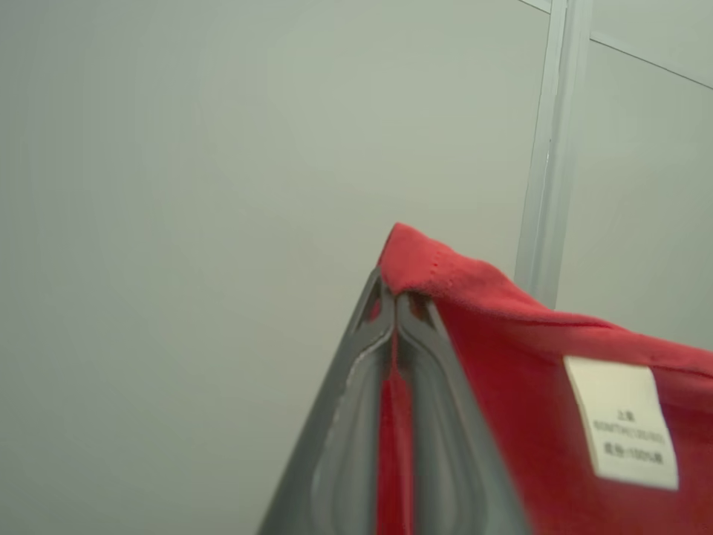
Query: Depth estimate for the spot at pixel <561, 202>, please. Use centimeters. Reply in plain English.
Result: I'd estimate 52.4 cm.
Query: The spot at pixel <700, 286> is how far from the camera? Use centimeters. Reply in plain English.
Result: 57.6 cm, roughly.
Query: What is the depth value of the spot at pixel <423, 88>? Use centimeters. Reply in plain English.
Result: Its depth is about 48.8 cm.
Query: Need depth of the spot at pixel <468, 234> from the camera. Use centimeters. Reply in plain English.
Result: Somewhere near 50.0 cm.
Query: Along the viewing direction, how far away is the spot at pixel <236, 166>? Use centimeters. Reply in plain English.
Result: 43.9 cm from the camera.
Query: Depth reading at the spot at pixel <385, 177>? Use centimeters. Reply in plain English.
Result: Maybe 47.7 cm.
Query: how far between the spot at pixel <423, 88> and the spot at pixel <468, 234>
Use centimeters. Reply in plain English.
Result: Looks like 21.1 cm.
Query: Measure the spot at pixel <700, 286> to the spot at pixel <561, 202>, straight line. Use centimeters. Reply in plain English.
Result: It comes to 32.0 cm.
